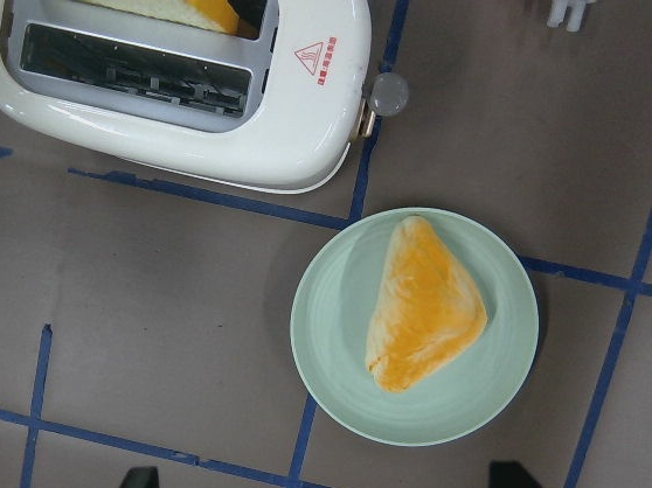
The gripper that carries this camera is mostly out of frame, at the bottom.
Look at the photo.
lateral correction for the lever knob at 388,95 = right
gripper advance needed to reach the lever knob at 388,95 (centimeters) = 16.2
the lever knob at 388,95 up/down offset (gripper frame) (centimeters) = up 15.0
